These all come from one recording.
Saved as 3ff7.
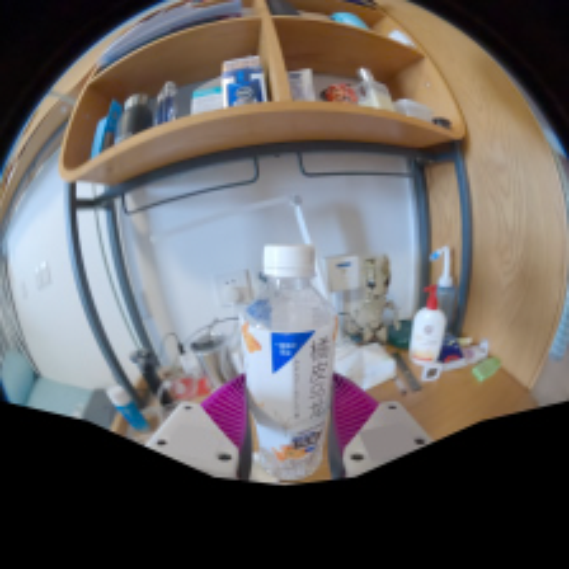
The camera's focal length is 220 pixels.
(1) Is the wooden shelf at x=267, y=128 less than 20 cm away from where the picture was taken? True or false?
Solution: false
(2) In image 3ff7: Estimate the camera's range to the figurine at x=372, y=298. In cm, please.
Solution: 44.6 cm
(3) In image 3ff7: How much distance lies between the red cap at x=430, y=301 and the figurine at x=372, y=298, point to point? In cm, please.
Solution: 12.9 cm
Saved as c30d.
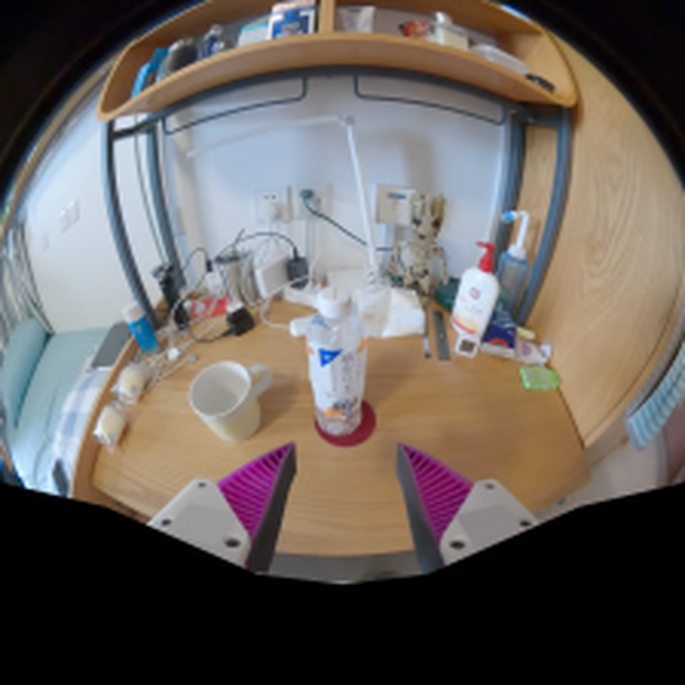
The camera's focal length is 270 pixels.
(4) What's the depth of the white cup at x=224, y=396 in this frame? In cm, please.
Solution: 36.5 cm
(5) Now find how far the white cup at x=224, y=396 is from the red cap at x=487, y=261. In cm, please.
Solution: 47.1 cm
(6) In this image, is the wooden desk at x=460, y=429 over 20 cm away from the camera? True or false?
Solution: true
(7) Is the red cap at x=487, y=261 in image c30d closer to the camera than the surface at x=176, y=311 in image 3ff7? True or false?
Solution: true
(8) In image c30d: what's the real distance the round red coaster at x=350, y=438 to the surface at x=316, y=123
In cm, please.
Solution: 58.7 cm
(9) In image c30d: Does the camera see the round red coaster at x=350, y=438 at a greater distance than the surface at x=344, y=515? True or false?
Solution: true
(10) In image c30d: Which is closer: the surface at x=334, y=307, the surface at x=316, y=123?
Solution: the surface at x=334, y=307
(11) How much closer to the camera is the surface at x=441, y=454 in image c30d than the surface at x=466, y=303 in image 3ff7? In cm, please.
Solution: 10.2 cm
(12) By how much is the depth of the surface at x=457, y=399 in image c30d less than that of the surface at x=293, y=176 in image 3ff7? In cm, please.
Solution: 10.7 cm
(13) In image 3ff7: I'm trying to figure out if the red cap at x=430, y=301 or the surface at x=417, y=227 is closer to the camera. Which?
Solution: the red cap at x=430, y=301
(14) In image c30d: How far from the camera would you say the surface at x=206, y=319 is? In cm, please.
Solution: 54.7 cm
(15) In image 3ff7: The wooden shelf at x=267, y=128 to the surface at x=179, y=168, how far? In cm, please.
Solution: 18.4 cm
